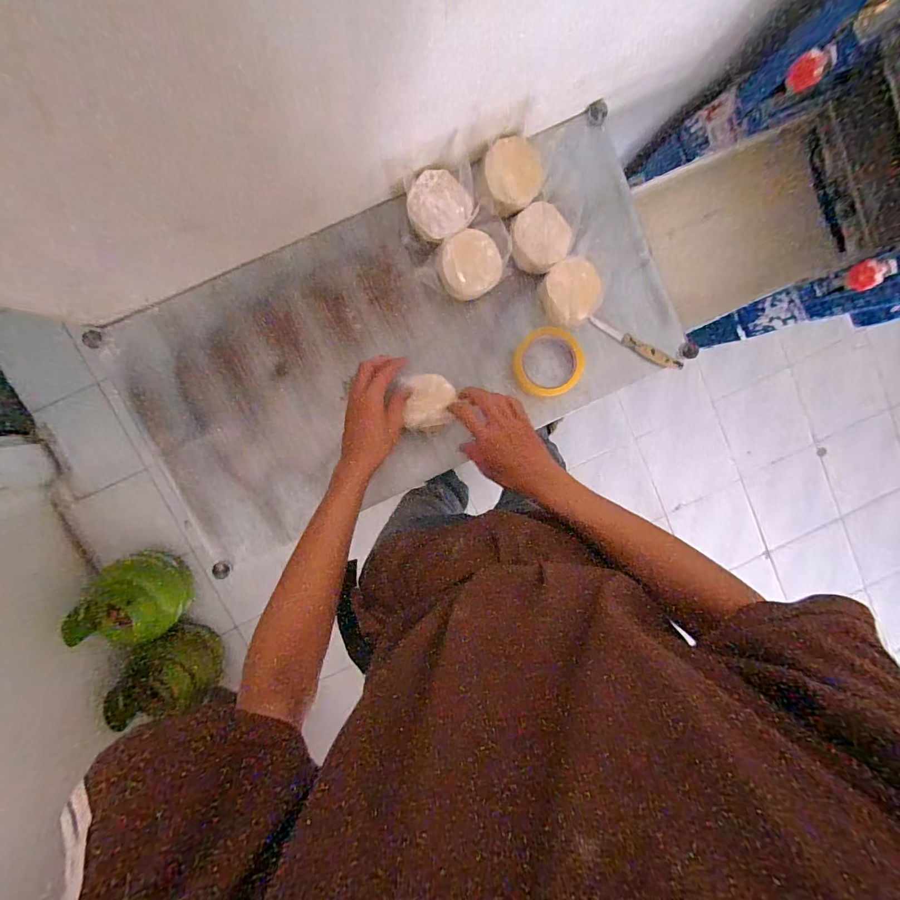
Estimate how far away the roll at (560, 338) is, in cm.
62.7
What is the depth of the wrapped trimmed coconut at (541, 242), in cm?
59.7
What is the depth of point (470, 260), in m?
0.578
